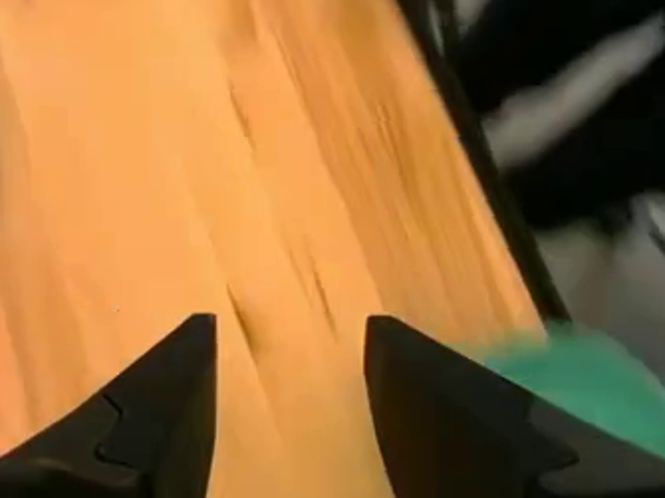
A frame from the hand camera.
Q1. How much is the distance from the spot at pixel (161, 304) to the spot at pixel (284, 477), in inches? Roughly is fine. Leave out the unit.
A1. 5

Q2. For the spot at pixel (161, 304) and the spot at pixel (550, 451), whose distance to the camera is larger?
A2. spot at pixel (161, 304)

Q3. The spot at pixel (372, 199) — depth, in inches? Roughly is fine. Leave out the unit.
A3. 17

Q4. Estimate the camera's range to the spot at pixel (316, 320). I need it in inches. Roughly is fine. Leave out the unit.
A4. 16

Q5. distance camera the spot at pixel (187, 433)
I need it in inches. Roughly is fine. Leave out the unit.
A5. 3

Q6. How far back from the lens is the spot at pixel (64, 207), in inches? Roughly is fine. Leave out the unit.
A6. 14

